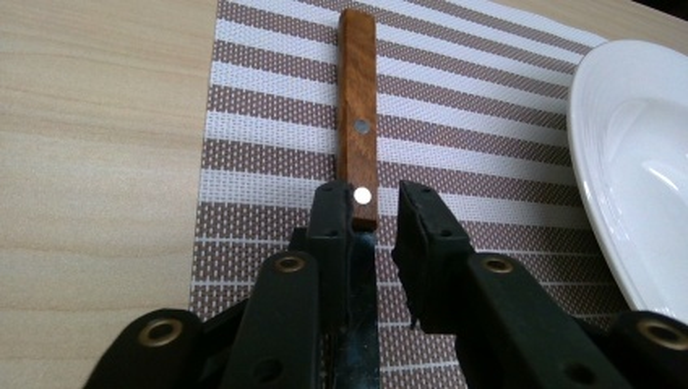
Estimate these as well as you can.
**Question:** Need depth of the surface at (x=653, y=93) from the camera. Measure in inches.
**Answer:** 7.0 in

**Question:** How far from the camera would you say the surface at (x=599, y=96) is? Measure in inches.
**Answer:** 6.1 in

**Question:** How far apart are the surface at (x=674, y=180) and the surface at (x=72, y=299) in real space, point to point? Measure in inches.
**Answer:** 10.5 in

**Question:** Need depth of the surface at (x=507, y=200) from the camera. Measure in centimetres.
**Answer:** 15.2 cm

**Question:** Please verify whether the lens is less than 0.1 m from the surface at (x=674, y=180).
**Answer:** No

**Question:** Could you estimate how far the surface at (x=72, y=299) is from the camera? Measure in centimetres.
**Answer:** 8.8 cm

